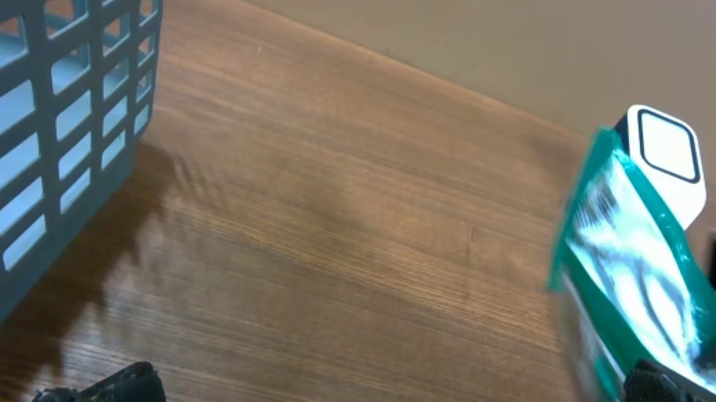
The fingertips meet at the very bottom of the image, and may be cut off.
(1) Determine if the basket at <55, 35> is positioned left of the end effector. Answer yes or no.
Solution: yes
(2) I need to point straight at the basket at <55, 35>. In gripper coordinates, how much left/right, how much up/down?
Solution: left 0.121 metres and up 0.064 metres
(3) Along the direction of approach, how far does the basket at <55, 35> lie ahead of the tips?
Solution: 0.101 metres
